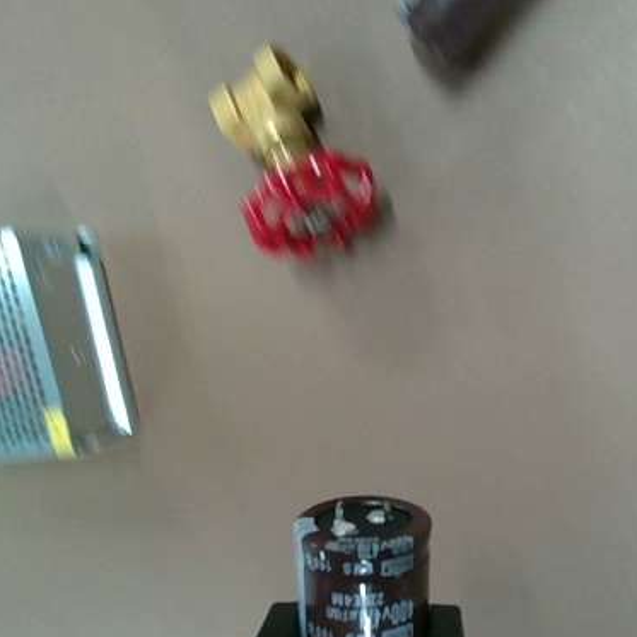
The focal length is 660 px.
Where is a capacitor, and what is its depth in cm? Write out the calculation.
Position in the image: (362, 545)
Edge pixels: (301, 616), (427, 616)
Apparent span = 427 - 301 = 126 px
True span: about 2.8 cm
Distance from the camera = focal length * true span / apparent span = 660 * 2.8 / 126 = 14.7 cm
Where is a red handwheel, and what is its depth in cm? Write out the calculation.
Position in the image: (309, 202)
Edge pixels: (246, 221), (374, 186)
Apparent span = sqrt((374 - 246)^2 + (221 - 186)^2) = 133 px
True span: about 4.9 cm
Distance from the camera = focal length * true span / apparent span = 660 * 4.9 / 133 = 24.3 cm
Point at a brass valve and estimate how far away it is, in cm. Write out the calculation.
Position in the image: (268, 110)
Edge pixels: (236, 145), (308, 79)
Apparent span = sqrt((308 - 236)^2 + (145 - 79)^2) = 98 px
True span: about 3.9 cm
Distance from the camera = focal length * true span / apparent span = 660 * 3.9 / 98 = 26.3 cm
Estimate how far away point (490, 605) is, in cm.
29.3
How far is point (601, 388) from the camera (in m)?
0.26
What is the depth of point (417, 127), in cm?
25.6
